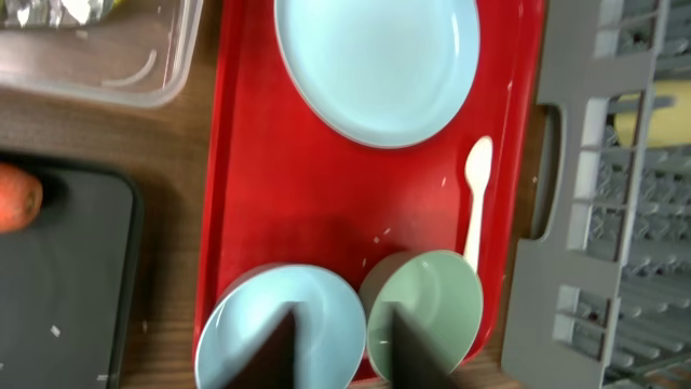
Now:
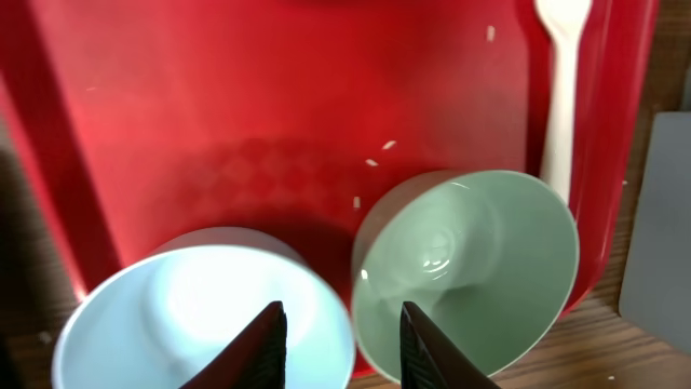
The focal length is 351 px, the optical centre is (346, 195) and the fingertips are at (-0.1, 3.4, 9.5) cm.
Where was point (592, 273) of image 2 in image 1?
[487, 329]
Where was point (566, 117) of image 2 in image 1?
[476, 232]
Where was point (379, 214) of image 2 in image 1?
[382, 269]
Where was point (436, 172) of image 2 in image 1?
[410, 251]
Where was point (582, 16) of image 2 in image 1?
[485, 182]
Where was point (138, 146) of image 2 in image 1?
[257, 206]
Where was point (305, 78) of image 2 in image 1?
[351, 187]
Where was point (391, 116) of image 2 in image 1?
[389, 215]
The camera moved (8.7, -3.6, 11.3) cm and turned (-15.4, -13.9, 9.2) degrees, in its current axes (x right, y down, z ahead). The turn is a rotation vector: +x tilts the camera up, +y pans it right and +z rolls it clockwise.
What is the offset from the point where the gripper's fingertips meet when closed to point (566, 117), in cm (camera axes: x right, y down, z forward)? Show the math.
Same point in image 1: (476, 232)
Lens distortion: small
Corrected for the turn = (476, 232) rotated by (15.4, 13.9, -9.2) degrees = (585, 103)
Disparity in x = 585 − 566 = 19 px
Pixels from centre = 585 − 346 = 239 px
Depth = (focal length × move right − pixels from centre × move ahead) ÷ disparity = (351 × 8.7 − 239 × 11.3) ÷ 19 = (3053.7 − 2700.7) ÷ 19 = 353 ÷ 19 = 18.6 cm
Right of the camera ≈ 11.8 cm
Down from the camera ≈ -4.2 cm
From the fingertips = (right, down, depth) − fingertips = (11.8, -4.2, 18.6) − (-0.1, 3.4, 9.5) = (11.9, -7.6, 9.1) cm
Would the fingertips close on that exact spot? no
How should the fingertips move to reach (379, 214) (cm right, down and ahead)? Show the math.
Same point in image 1: (382, 269)
Lens distortion: small
Corrected for the turn = (382, 269) rotated by (15.4, 13.9, -9.2) degrees = (475, 161)
Disparity in x = 475 − 379 = 96 px
Pixels from centre = 475 − 346 = 129 px
Depth = (focal length × move right − pixels from centre × move ahead) ÷ disparity = (351 × 8.7 − 129 × 11.3) ÷ 96 = (3053.7 − 1457.7) ÷ 96 = 1596 ÷ 96 = 16.6 cm
Right of the camera = (x − centre x) × depth ÷ focal length = (379 − 346) × 16.6 ÷ 351 = 1.6 cm
Down from the camera = (y − centre y) × depth ÷ focal length = (214 − 195) × 16.6 ÷ 351 = 0.9 cm
From the fingertips = (right, down, depth) − fingertips = (1.6, 0.9, 16.6) − (-0.1, 3.4, 9.5) = (1.7, -2.5, 7.1) cm
Would the fingertips close on that exact spot? no
